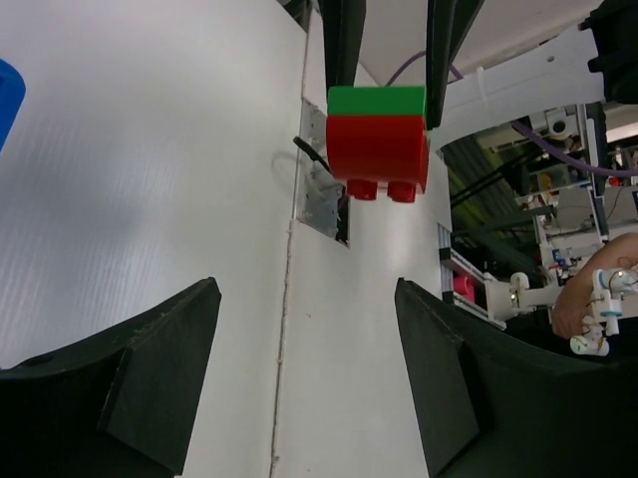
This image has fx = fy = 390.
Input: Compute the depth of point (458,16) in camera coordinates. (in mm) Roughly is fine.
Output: 158 mm
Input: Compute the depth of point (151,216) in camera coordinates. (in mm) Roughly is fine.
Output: 357 mm
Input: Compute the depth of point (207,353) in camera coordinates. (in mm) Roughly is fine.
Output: 139 mm
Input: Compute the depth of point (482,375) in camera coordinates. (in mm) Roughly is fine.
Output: 71 mm
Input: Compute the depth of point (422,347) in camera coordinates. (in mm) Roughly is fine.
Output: 113 mm
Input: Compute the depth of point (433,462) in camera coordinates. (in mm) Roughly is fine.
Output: 104 mm
